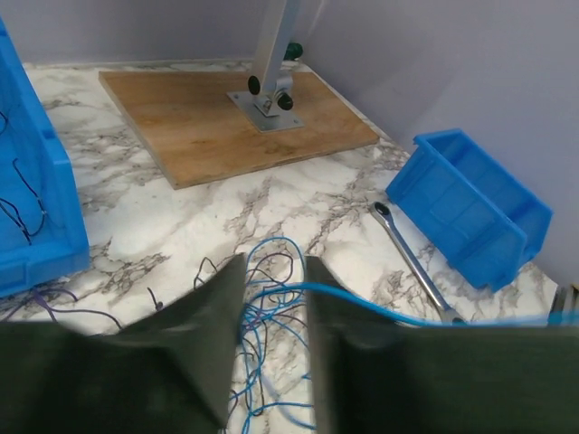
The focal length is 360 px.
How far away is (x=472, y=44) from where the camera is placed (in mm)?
617

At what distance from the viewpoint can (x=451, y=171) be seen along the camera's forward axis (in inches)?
19.54

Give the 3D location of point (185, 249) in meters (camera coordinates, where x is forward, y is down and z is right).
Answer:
(0.371, 0.029, -0.112)

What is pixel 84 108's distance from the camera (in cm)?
44.3

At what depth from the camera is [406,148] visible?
2.497ft

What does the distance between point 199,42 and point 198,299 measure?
2.062ft

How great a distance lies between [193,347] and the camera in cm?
6.1

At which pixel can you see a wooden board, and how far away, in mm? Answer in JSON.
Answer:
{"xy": [226, 117], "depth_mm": 530}

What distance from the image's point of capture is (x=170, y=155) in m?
0.433

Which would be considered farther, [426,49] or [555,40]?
[426,49]

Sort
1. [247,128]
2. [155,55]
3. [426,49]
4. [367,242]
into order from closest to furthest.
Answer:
[367,242], [247,128], [155,55], [426,49]

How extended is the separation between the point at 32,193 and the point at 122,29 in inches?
12.09

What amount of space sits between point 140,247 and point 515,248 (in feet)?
1.503

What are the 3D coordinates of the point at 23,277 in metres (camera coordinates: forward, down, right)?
(0.255, 0.041, -0.196)

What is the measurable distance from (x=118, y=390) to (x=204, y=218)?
0.376m

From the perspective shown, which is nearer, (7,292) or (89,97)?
(7,292)

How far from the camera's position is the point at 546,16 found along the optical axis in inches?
21.34

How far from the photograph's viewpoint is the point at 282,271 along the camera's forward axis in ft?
1.324
